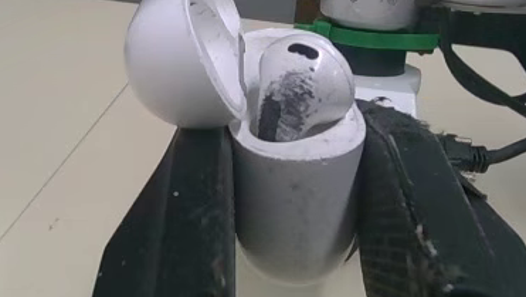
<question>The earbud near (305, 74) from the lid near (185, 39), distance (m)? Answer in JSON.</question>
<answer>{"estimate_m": 0.020}</answer>
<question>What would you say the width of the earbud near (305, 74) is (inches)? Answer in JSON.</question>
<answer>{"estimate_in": 0.5}</answer>
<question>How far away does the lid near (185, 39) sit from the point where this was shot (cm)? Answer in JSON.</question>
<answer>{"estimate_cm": 7.3}</answer>
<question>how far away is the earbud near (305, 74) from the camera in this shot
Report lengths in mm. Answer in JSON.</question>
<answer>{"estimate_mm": 82}</answer>
